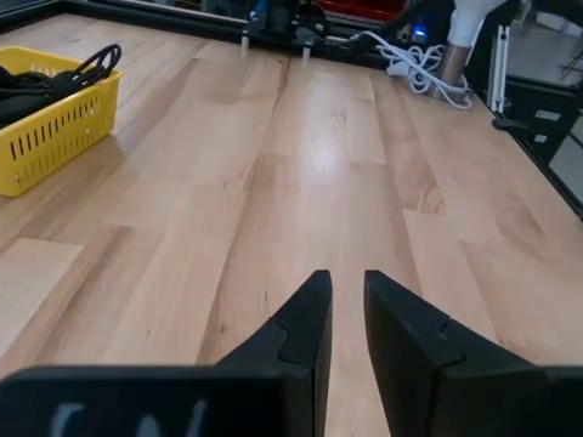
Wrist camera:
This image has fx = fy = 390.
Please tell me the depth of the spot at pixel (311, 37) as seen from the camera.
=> Roughly 26.9 in.
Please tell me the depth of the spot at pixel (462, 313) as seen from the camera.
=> Roughly 10.3 in.
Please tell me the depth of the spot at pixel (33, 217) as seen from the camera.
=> Roughly 11.1 in.
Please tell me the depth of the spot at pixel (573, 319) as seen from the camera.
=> Roughly 10.7 in.
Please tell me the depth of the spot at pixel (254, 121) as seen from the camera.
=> Roughly 17.8 in.
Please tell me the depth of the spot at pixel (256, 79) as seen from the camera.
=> Roughly 22.2 in.
